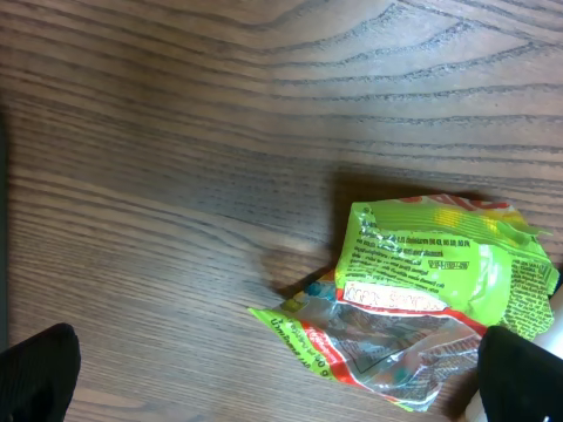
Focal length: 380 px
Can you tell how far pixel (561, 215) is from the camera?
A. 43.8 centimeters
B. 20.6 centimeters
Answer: B. 20.6 centimeters
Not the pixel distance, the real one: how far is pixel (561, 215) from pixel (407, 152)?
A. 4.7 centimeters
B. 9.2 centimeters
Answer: B. 9.2 centimeters
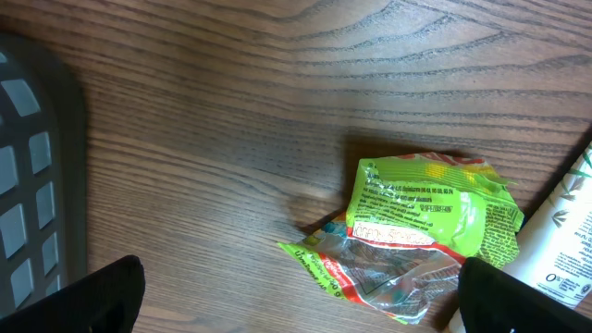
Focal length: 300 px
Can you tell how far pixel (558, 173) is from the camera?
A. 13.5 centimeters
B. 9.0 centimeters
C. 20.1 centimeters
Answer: C. 20.1 centimeters
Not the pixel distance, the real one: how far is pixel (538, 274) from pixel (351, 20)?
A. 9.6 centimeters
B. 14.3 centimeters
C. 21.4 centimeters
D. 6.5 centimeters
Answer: C. 21.4 centimeters
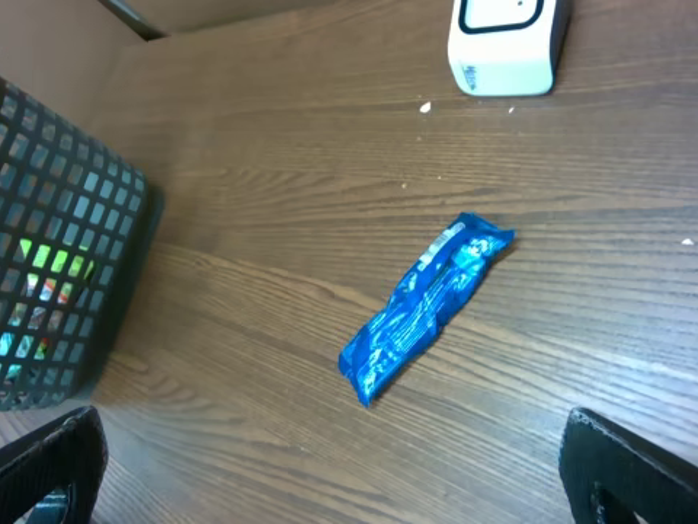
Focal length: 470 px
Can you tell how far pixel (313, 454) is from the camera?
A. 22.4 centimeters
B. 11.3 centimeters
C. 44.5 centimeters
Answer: C. 44.5 centimeters
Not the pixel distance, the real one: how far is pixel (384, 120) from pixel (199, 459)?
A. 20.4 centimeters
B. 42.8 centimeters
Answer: B. 42.8 centimeters
